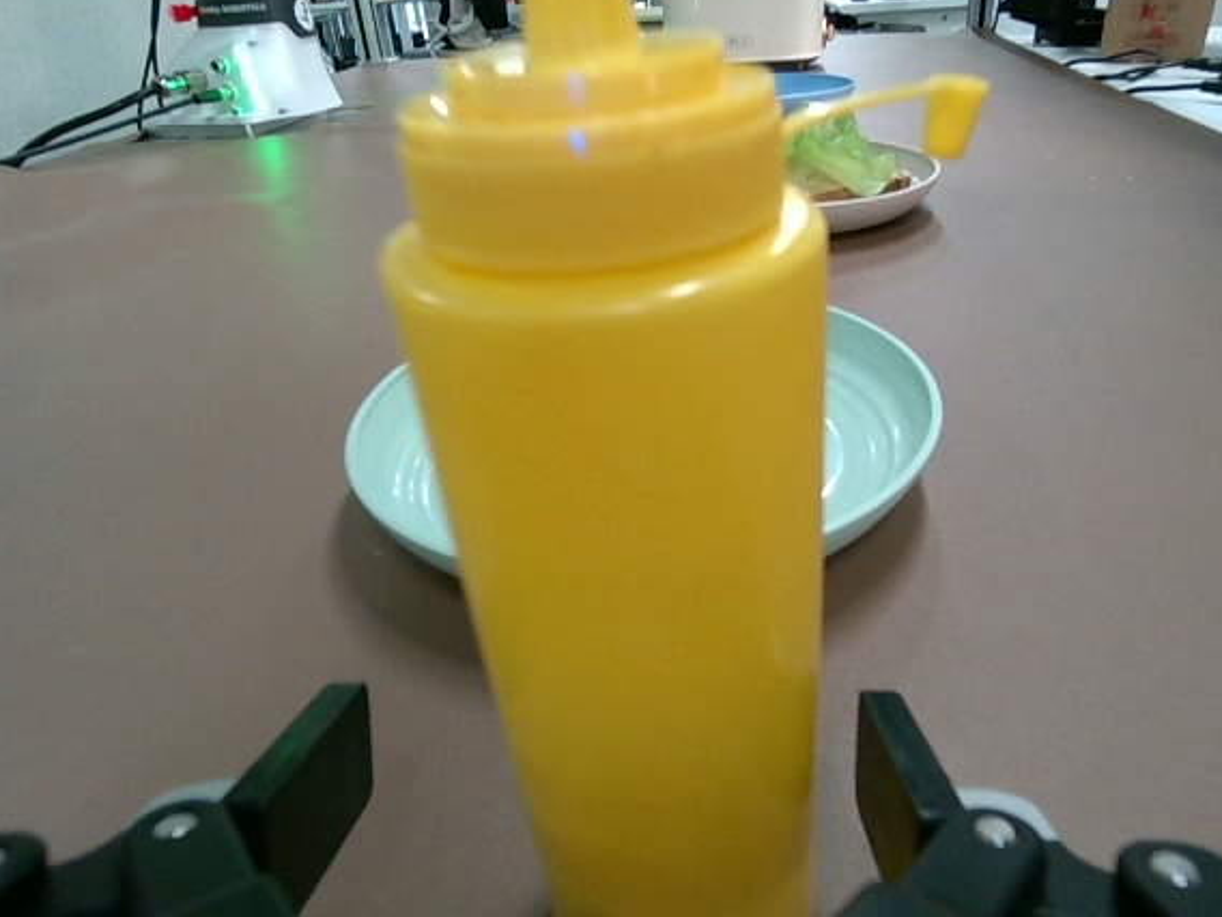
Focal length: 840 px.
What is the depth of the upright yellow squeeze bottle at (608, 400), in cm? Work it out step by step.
Actual span ~ 4.1 cm
Edges: (418, 400), (822, 400)
Span in pixels = 822 - 418 = 404 px
Distance from the camera = focal length * actual span / span in pixels = 840 * 4.1 / 404 = 8.5 cm
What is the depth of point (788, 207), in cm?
8.0
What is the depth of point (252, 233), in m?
0.588
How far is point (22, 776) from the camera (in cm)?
19.2
